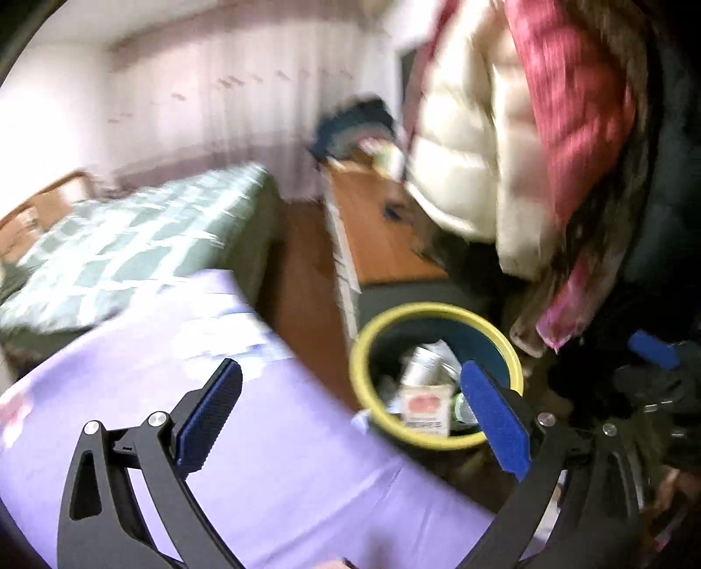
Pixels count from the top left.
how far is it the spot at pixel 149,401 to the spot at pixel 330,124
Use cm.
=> about 242.1 centimetres
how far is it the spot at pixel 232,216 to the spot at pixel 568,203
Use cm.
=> about 121.8 centimetres
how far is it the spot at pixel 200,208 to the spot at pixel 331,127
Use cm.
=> about 143.8 centimetres
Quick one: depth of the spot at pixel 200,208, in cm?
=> about 115.2 centimetres
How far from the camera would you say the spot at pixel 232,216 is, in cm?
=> about 112.8 centimetres
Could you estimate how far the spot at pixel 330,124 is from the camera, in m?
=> about 2.054 metres
